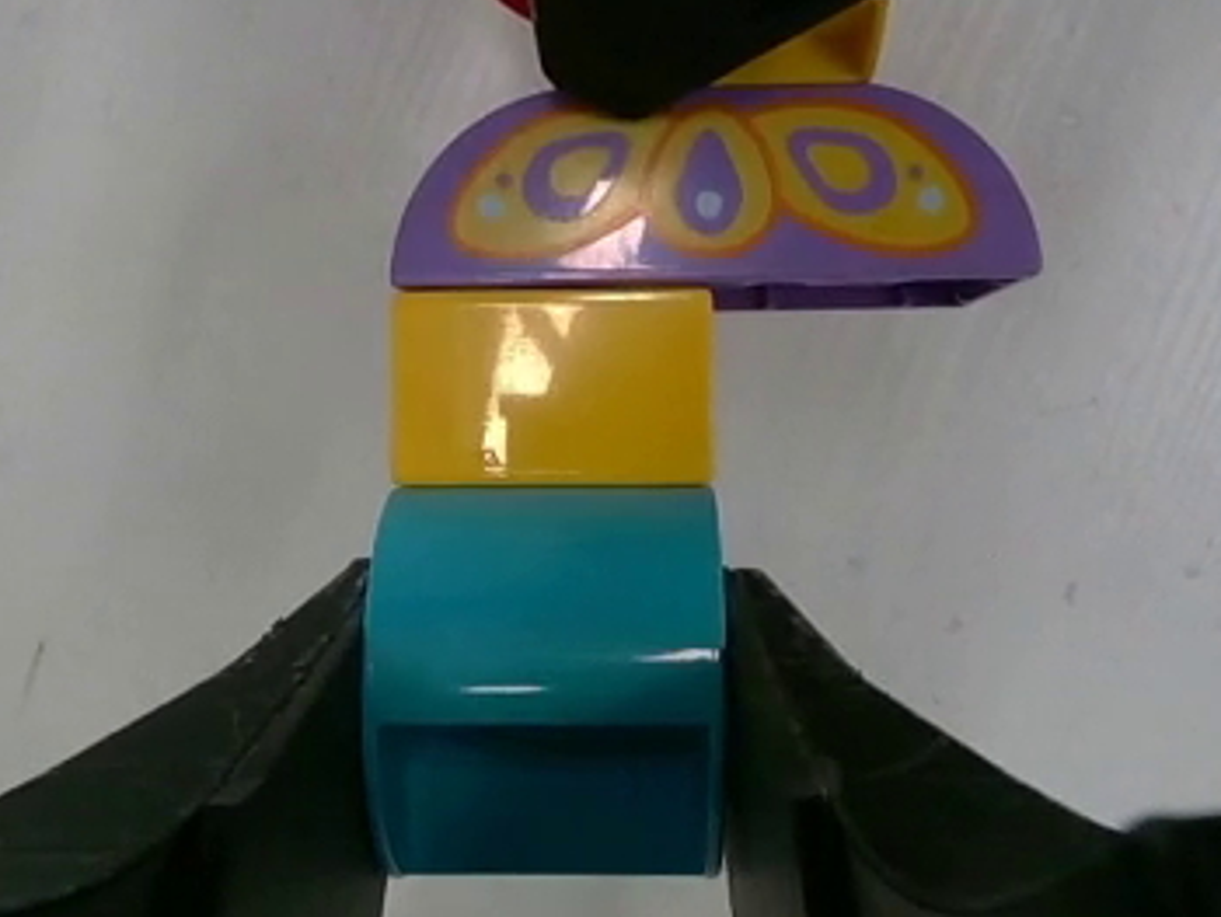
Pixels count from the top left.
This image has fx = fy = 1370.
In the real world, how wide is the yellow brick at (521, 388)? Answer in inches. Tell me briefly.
The yellow brick at (521, 388): about 0.7 inches.
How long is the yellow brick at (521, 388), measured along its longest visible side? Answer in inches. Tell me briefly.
around 1.2 inches
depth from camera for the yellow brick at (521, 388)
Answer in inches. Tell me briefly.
5.3 inches from the camera.
